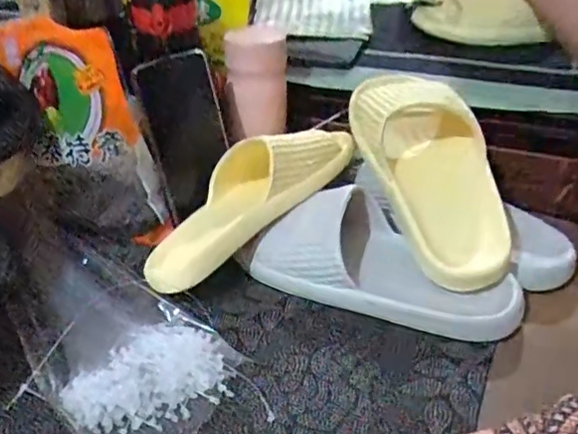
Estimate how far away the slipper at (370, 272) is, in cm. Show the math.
Opposite edges: (264, 232), (525, 308)
Physical span across the line of sight ≈ 22.9 cm
Span in pixels = √((525 − 264)² + (308 − 232)²) = 272 px
Focal length ≈ 600 px
Distance from the camera = focal length × physical span / span in pixels = 600 × 22.9 / 272 = 50.5 cm
